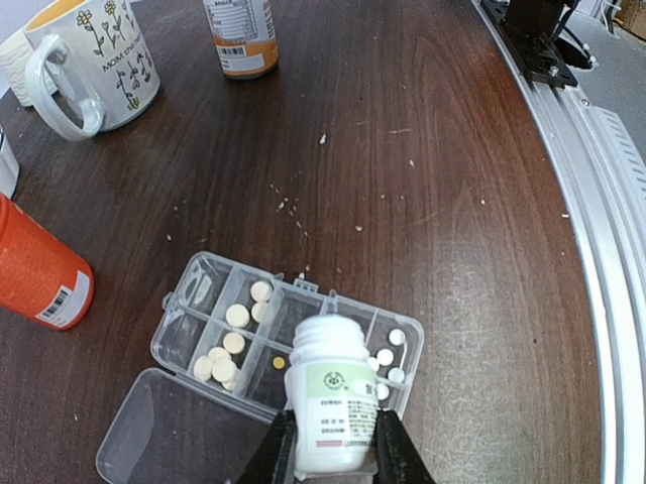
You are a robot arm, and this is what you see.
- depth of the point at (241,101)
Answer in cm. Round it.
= 25
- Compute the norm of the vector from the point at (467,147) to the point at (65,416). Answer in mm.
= 329
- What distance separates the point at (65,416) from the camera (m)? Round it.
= 0.15
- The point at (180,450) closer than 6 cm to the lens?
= no
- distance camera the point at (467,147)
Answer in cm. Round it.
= 23
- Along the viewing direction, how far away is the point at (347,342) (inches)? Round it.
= 4
